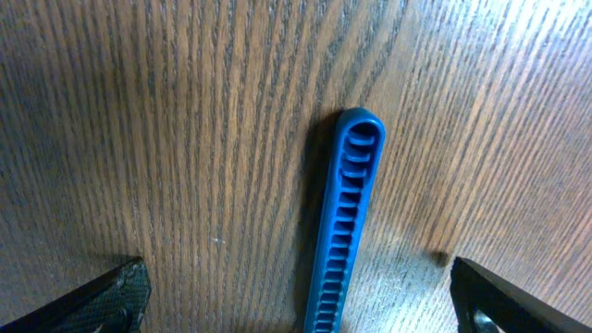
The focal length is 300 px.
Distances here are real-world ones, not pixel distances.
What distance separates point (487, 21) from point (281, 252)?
0.270 ft

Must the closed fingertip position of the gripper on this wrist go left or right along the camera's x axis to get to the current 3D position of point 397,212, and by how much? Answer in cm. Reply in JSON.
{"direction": "right", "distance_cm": 3.2}

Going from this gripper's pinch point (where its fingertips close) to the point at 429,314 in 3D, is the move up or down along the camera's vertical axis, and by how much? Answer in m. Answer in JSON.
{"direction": "down", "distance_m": 0.020}

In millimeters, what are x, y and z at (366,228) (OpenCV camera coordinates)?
(23, 19, 92)

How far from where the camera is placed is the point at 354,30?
69 millimetres

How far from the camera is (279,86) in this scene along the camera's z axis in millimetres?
73

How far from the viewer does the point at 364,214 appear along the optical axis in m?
0.078

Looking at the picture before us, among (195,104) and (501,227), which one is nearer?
(195,104)

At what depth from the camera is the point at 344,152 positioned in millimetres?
71

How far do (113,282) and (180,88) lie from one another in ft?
0.174

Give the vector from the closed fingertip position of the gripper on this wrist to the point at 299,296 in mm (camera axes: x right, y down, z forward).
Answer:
(2, 11, 9)

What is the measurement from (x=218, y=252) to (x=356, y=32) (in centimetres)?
7.4

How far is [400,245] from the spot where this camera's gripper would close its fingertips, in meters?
0.036

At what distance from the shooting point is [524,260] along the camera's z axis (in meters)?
0.101

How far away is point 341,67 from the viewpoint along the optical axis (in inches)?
2.84

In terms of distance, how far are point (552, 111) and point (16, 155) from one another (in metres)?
0.142

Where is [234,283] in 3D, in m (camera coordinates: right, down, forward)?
(-0.020, 0.040, 0.100)

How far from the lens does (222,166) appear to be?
0.270 feet

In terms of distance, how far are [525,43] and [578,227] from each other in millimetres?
66

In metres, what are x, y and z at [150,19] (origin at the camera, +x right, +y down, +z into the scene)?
(-0.032, -0.033, 0.067)

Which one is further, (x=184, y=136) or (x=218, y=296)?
(x=218, y=296)

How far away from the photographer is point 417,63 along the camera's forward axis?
0.072 m

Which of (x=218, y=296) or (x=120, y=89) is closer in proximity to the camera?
(x=120, y=89)

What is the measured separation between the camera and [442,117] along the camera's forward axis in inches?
3.08
